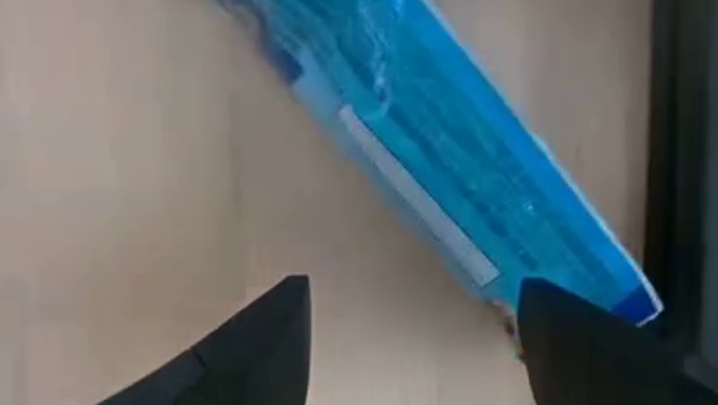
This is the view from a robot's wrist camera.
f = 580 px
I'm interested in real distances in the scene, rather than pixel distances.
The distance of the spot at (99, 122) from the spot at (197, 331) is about 5.2 centimeters.
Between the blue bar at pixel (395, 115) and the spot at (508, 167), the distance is 2.4 centimeters.
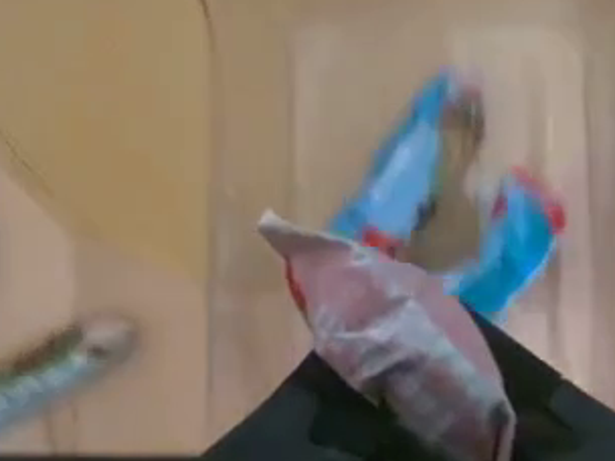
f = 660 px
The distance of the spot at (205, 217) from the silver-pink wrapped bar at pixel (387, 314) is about 25.0 centimeters.
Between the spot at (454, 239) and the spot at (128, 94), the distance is 17.7 centimeters.
